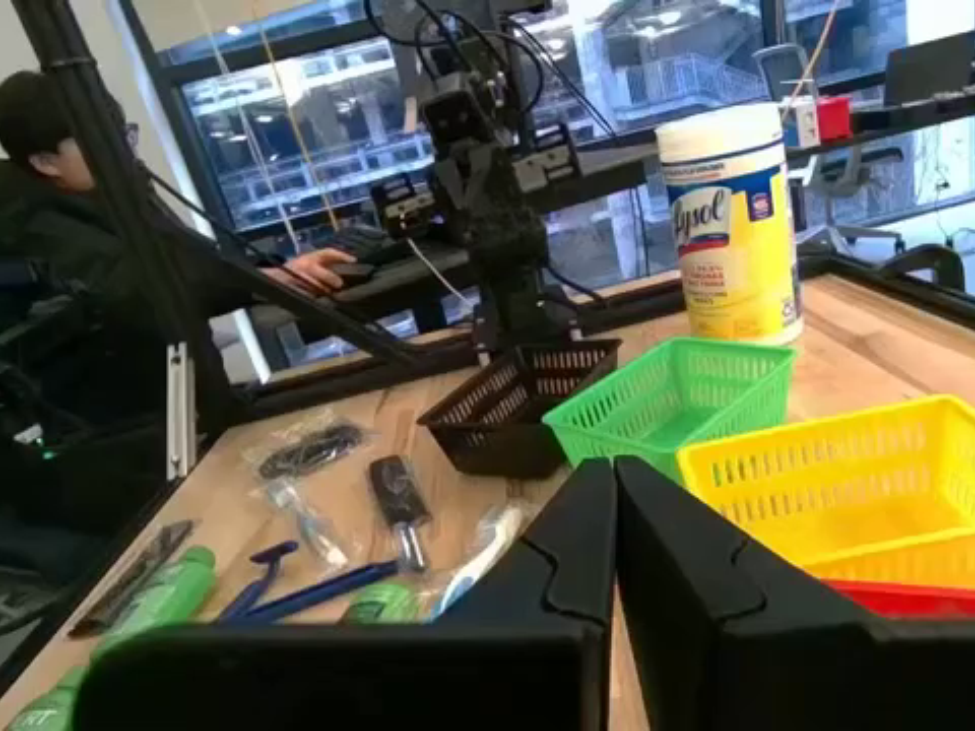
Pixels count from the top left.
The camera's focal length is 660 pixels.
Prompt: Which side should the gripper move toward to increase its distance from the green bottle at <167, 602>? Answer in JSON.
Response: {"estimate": "right"}

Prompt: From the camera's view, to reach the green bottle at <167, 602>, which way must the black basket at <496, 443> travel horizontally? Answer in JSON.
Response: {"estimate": "left"}

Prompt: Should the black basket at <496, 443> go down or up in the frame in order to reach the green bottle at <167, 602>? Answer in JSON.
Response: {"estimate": "down"}

